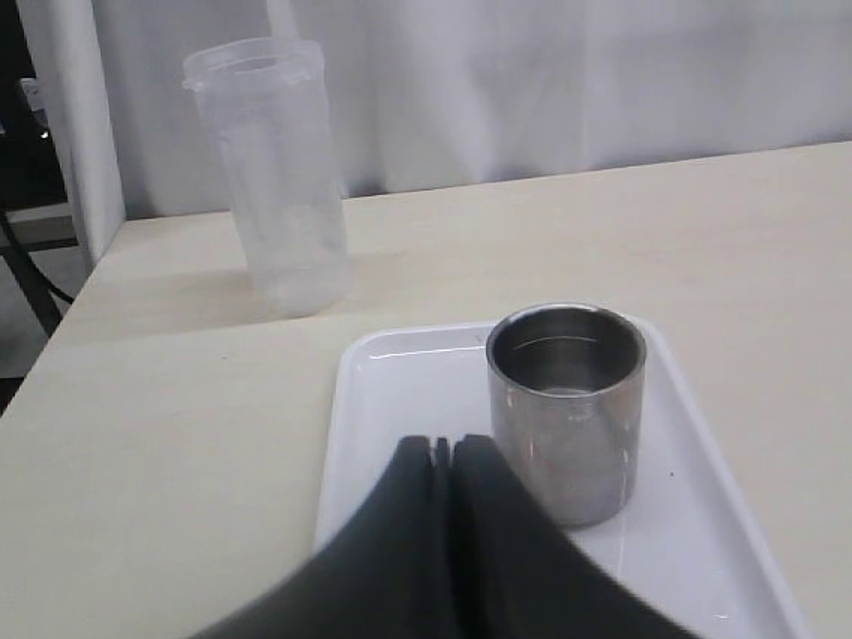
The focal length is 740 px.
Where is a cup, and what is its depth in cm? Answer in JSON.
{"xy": [566, 413], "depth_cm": 30.4}
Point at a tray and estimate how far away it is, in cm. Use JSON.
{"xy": [699, 495], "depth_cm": 34.6}
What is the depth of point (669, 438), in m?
0.379
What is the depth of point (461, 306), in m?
0.505
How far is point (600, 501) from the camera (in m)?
0.330
